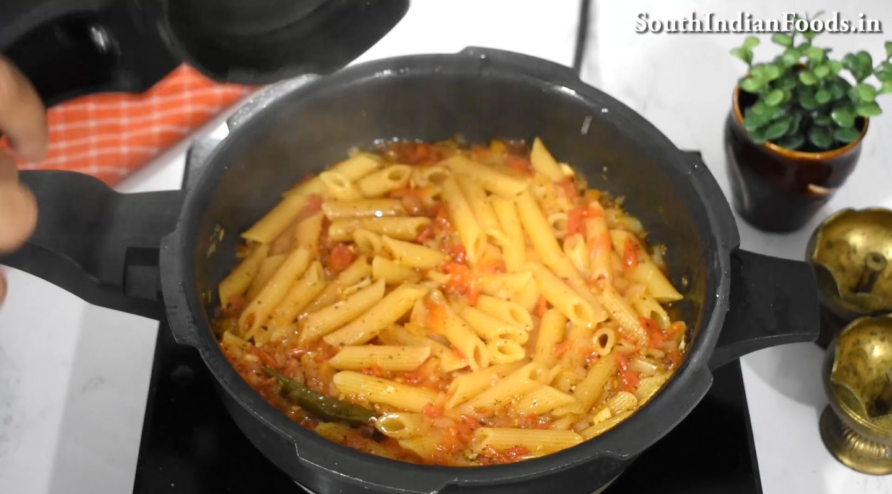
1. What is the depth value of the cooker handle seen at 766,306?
About 47.8 centimeters from the camera.
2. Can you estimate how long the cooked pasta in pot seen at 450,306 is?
I'd say 21.5 centimeters.
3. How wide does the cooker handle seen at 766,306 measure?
Roughly 5.6 centimeters.
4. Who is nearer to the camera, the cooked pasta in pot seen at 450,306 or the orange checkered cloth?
It looks like the cooked pasta in pot is nearer.
